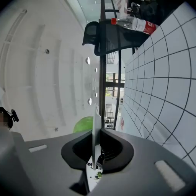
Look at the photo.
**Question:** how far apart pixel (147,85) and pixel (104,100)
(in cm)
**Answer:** Approximately 52.8 cm.

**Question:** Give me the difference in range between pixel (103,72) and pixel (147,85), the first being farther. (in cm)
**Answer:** By about 42.5 cm.

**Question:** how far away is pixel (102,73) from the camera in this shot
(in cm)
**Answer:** 63.4 cm, roughly.

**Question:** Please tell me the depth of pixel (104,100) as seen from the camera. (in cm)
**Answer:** Roughly 70.5 cm from the viewpoint.

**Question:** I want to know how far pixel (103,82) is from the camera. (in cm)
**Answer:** Depth: 65.2 cm.

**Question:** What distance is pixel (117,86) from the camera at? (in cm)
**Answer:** Roughly 63.6 cm from the viewpoint.

